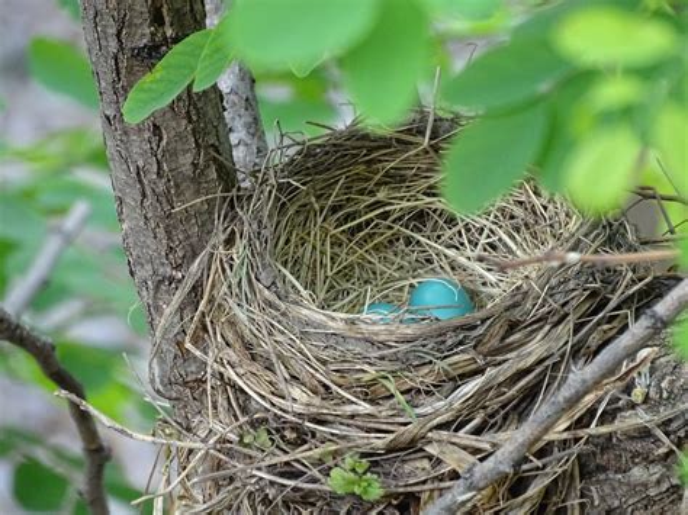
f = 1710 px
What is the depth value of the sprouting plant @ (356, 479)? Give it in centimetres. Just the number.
71.0

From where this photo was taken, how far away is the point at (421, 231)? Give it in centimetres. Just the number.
96.8

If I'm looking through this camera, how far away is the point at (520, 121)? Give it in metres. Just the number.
0.505

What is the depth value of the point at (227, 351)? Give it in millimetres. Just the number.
775

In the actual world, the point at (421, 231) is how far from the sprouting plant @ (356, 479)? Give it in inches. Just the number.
11.1

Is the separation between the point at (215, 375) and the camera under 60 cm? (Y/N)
N

